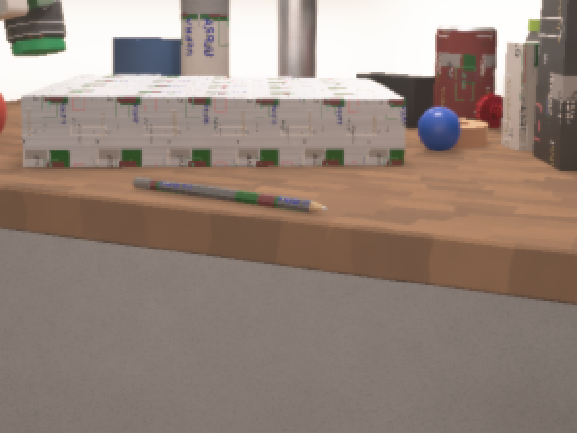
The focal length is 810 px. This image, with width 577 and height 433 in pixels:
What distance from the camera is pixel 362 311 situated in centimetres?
215.8

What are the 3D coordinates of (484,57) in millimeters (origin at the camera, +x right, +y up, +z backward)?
(223, 181, -896)

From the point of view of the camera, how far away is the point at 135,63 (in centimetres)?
102.2

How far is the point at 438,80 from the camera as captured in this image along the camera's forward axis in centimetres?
92.4

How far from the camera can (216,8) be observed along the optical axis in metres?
0.978

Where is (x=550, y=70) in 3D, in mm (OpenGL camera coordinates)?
(216, 119, -640)

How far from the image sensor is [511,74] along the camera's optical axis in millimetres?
722

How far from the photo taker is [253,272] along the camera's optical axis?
8.157ft

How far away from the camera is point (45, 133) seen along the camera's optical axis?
2.069 feet

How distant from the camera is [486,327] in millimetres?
2033

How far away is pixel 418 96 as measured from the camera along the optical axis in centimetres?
85.0

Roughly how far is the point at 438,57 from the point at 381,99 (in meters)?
0.315

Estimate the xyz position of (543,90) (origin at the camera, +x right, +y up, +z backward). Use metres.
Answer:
(0.215, 0.106, -0.661)
